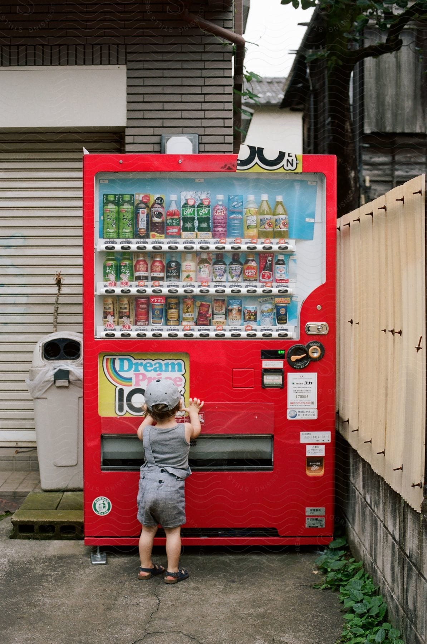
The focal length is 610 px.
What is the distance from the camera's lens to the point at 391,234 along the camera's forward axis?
10.3 feet

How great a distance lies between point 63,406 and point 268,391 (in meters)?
1.81

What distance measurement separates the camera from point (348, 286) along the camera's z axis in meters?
4.07

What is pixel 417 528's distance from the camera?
2.64m

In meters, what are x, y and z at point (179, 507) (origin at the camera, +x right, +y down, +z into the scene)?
(-0.20, 1.12, 3.68)

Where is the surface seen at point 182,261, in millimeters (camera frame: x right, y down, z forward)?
(-205, -405, 4109)

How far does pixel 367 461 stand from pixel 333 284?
116 cm

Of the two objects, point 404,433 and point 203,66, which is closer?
point 404,433

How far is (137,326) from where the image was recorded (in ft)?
13.2

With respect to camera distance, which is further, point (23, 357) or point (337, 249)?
point (23, 357)

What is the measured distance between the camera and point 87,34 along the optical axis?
18.0 feet

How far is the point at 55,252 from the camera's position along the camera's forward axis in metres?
5.77

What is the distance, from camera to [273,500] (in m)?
4.01

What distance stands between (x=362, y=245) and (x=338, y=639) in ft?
7.16

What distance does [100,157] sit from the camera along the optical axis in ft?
12.8

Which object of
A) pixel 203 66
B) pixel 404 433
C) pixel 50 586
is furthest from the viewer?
pixel 203 66

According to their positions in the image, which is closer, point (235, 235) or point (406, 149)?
point (235, 235)

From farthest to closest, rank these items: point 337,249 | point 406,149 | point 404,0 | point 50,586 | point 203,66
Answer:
1. point 406,149
2. point 404,0
3. point 203,66
4. point 337,249
5. point 50,586

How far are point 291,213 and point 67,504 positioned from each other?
8.85 ft

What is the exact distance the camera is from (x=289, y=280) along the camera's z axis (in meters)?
4.02

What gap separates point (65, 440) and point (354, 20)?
5940 millimetres

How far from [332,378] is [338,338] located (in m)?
0.45

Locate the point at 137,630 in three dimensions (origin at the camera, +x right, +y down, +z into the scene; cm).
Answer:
(-38, 157, 310)
